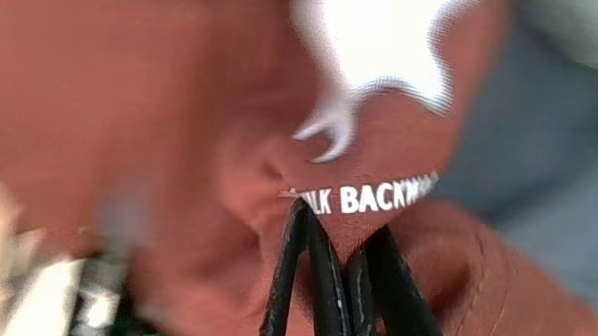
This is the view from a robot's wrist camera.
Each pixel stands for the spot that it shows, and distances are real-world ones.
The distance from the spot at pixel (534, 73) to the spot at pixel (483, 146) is 3 centimetres.
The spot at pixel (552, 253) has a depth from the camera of 20 centimetres.
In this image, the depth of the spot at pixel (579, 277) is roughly 20 centimetres.
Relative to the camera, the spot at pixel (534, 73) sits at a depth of 19 centimetres.
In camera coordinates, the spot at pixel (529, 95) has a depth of 19 centimetres.
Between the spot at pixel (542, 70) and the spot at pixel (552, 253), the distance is 7 centimetres.
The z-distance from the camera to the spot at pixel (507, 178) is 20 centimetres.
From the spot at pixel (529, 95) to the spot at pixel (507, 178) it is 3 centimetres.
